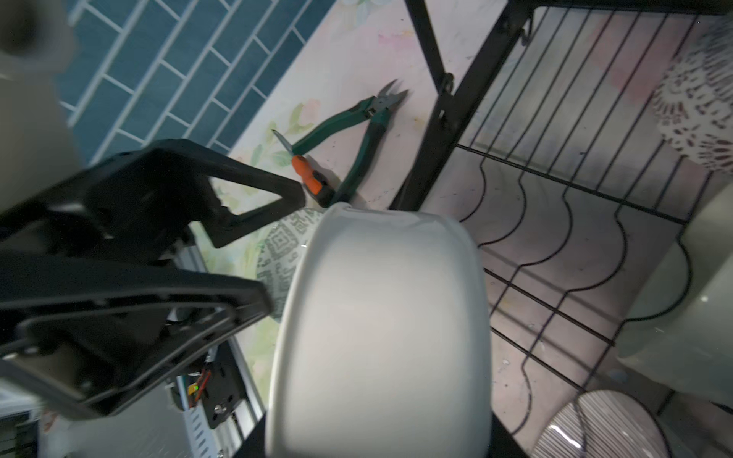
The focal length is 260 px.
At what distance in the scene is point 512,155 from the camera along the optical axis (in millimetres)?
252

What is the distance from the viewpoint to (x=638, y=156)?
208 millimetres

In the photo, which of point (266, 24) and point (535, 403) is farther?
point (266, 24)

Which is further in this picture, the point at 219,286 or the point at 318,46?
the point at 318,46

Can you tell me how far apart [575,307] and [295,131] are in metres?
0.410

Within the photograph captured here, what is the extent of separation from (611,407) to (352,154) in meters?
0.328

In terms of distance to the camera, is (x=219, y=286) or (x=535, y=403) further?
(x=535, y=403)

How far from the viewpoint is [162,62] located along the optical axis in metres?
0.404

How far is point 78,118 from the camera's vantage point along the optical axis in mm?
385

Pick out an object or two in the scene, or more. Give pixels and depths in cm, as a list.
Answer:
- striped bowl [595,428]: 17.0 cm

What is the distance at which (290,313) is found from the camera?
6.3cm

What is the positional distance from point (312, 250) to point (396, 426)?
0.044m

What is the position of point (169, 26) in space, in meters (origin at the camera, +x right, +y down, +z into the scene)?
(-0.304, -0.299, 0.386)

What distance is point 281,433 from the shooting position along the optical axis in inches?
2.29

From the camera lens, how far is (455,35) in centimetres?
31.7

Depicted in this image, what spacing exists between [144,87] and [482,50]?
1.631ft

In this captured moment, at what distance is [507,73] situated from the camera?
274 mm

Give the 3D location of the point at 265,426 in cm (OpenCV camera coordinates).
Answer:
(-2.6, 4.2, 6.2)
